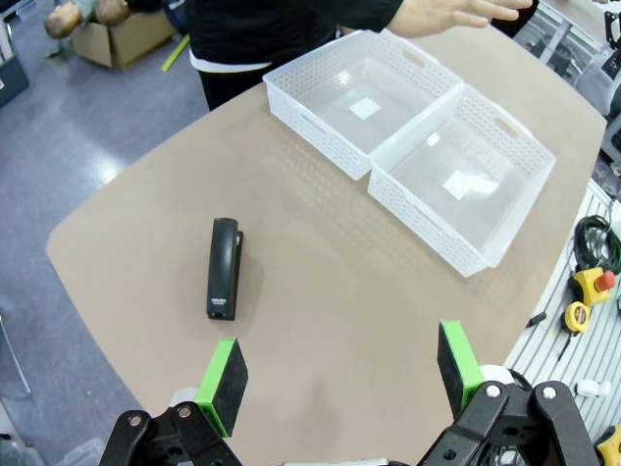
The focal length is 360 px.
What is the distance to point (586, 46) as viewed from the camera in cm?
226.1

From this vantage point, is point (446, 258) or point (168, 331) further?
point (446, 258)

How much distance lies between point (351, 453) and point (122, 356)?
302mm

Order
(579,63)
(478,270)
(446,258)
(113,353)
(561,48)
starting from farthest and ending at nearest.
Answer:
(579,63) → (561,48) → (446,258) → (478,270) → (113,353)

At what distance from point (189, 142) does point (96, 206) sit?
0.177 meters

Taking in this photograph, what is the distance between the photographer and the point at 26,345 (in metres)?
1.153

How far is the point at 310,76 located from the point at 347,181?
21.0cm

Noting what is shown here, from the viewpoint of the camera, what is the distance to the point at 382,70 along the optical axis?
2.146 ft

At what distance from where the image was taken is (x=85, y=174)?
60.81 inches

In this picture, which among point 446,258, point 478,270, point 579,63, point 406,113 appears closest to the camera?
point 478,270

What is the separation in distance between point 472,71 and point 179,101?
5.179 ft

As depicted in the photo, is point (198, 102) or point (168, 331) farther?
point (198, 102)

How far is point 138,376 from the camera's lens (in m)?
0.375

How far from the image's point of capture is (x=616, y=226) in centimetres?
68.1

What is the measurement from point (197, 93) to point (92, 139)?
2.099 feet

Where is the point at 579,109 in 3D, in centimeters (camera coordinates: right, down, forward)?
(72.1, -33.6, 72.2)

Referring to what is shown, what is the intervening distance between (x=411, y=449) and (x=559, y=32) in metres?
2.379

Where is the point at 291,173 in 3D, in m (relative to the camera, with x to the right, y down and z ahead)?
(-0.028, -0.089, 0.522)

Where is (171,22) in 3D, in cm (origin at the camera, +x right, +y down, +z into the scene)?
(-88.8, -134.6, 187.4)

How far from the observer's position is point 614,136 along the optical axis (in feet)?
6.018

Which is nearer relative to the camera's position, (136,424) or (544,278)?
(136,424)

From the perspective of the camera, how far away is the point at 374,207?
0.510 meters

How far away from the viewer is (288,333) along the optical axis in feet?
1.377
